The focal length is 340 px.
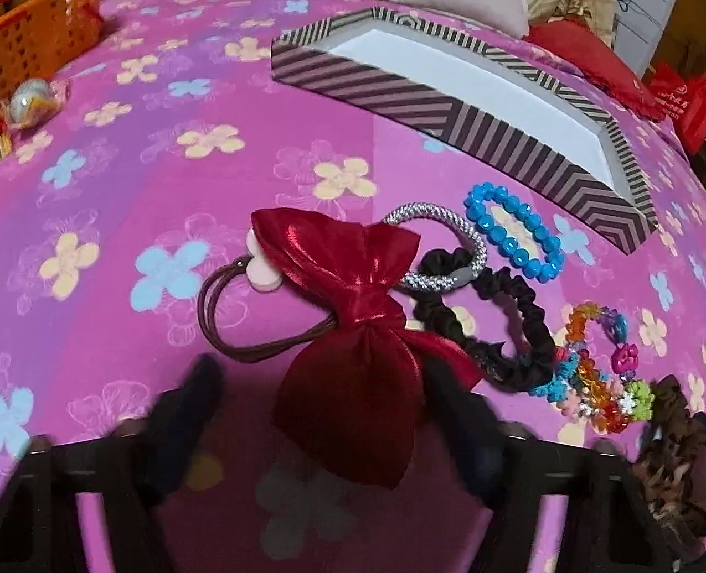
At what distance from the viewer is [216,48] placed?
0.27 meters

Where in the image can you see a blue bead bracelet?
(514,238)

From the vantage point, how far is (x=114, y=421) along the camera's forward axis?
100 mm

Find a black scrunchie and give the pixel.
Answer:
(498, 326)

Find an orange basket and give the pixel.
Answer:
[10, 50]

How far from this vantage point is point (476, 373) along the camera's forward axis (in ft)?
0.38

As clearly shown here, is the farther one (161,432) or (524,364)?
(524,364)

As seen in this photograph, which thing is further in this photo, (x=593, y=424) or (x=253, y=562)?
(x=593, y=424)

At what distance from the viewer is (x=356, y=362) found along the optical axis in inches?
4.18

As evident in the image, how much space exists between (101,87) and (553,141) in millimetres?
439

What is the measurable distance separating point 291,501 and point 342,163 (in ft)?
0.57

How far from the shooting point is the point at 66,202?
0.480 ft

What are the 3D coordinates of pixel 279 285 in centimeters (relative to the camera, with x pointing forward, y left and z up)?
(14.2, 3.1, 0.0)

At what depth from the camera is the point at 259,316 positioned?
135 mm

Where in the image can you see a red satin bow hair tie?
(359, 348)

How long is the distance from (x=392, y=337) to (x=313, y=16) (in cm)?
48.2

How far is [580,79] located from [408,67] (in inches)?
21.16

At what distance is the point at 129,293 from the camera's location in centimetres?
12.8

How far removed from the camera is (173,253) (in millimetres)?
143

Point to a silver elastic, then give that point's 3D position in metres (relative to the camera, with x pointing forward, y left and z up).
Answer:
(442,249), at (0.155, -0.042, 0.017)

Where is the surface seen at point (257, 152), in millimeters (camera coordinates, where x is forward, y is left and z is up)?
(188, 56, 81)

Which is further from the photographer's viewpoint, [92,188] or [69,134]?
[69,134]
